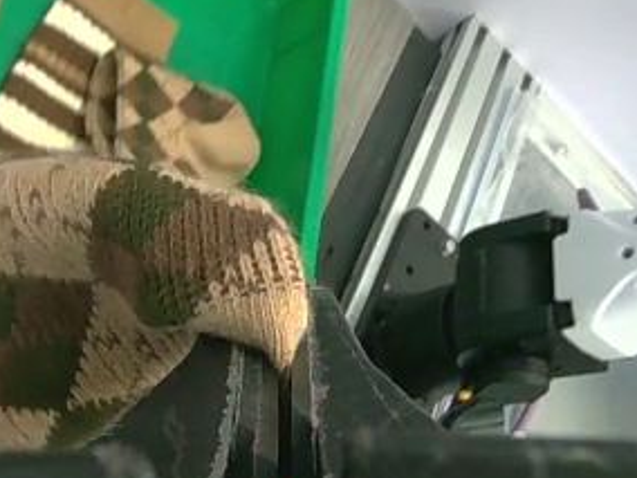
The depth at the surface at (469,203) is 25.6 in.
Seen from the camera, the brown-and-tan diamond sock at (30,279) lies at a depth of 5.4 in.
Along the camera's viewing axis, the surface at (104,90) is 17.8 in out.
Relative to the camera, the surface at (37,43) sits at a depth of 17.5 in.
Looking at the surface at (265,23) and the surface at (43,382), what sits nearer the lens is the surface at (43,382).
The real-world distance between the brown-and-tan diamond sock at (30,279) and the surface at (104,90) is approximately 13.1 in.
